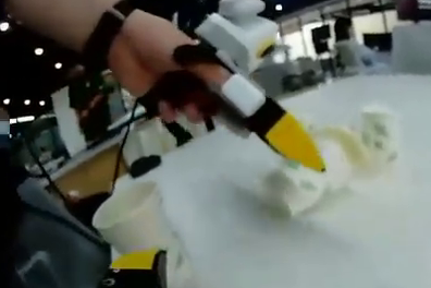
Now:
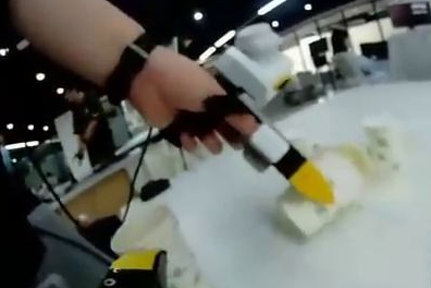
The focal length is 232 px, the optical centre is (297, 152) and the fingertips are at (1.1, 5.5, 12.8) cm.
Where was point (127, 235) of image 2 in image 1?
[111, 211]
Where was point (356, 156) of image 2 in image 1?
[351, 141]
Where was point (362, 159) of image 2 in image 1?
[358, 146]
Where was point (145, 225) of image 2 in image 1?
[129, 201]
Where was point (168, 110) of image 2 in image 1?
[146, 76]
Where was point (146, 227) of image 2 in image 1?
[130, 203]
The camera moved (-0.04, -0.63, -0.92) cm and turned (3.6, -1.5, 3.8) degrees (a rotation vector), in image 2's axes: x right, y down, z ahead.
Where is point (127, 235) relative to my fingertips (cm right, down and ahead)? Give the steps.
Match in image 1: (111, 211)
Lens distortion: too large to triangulate
Depth by eye ≈ 16.3 cm
Right of the camera ≈ -15.9 cm
Down from the camera ≈ 7.7 cm
Offset = (right, down, depth) − fingertips = (-15.9, 7.7, 16.3) − (1.1, 5.5, 12.8) = (-17.0, 2.2, 3.5) cm
Between the fingers? no
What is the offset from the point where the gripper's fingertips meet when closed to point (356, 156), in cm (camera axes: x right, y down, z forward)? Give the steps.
Match in image 1: (351, 141)
Lens distortion: small
With the camera's turn undone = (351, 141) rotated by (-3.6, 1.5, -3.8) degrees = (357, 152)
Disparity in y = 152 − 156 = -4 px, too small to triangulate
Depth by eye ≈ 28.4 cm
Right of the camera = (x − centre x) × depth ÷ focal length = (356 − 297) × 28.4 ÷ 232 = 7.2 cm
Down from the camera = (y − centre y) × depth ÷ focal length = (156 − 152) × 28.4 ÷ 232 = 0.5 cm
Offset = (right, down, depth) − fingertips = (7.2, 0.5, 28.4) − (1.1, 5.5, 12.8) = (6.1, -5.0, 15.6) cm
Between the fingers? no
